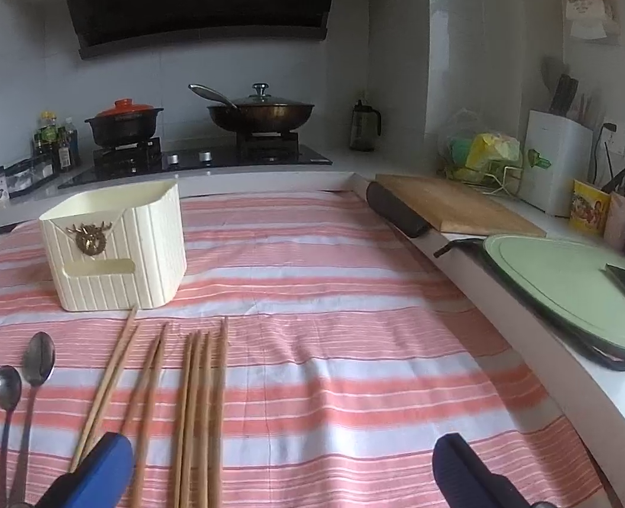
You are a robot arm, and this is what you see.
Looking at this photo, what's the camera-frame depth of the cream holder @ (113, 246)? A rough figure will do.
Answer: 353 mm
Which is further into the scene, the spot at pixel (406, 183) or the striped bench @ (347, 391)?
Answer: The spot at pixel (406, 183)
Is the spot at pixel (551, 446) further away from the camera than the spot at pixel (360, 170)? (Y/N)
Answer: N
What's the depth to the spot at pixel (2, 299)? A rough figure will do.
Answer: 392 mm
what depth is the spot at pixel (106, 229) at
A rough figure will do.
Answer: 343 mm
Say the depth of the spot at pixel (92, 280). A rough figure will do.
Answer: 365 mm
